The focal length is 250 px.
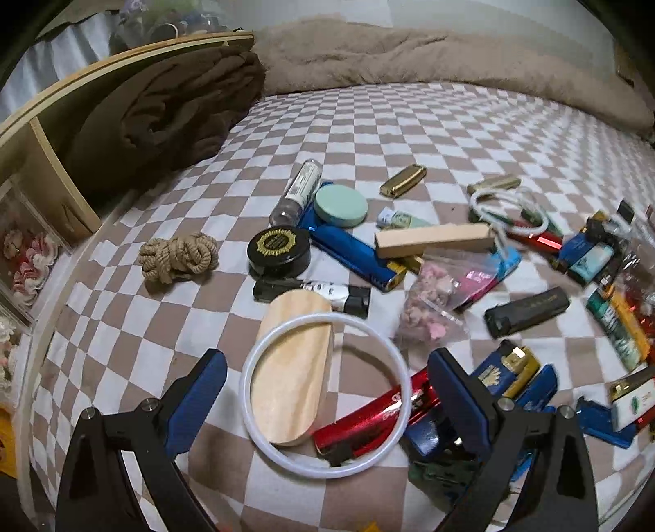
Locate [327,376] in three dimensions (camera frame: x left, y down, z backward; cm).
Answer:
(-0.2, 5.0, -12.6)

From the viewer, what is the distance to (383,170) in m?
0.278

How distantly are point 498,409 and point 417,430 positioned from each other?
4.7 cm

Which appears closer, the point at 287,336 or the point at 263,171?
the point at 287,336

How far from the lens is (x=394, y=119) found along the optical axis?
1.249 feet

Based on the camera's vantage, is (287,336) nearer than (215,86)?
Yes

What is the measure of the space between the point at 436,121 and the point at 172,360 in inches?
19.95

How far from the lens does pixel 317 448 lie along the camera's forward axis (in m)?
0.101

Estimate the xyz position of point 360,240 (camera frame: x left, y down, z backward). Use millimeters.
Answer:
(-28, -32, -193)

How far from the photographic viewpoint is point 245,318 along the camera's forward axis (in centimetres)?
16.4

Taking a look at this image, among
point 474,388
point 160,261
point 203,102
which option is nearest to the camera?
point 474,388

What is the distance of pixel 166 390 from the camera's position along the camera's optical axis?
134mm

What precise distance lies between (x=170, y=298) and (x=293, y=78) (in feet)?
2.555

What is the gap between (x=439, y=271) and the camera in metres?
0.137

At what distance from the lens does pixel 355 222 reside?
215 millimetres

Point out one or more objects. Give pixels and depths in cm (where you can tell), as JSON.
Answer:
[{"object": "checkered bedspread", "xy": [409, 135], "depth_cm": 33.0}, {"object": "white ring", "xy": [326, 395]}]

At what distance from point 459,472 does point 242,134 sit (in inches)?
22.49

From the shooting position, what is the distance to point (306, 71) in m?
0.587
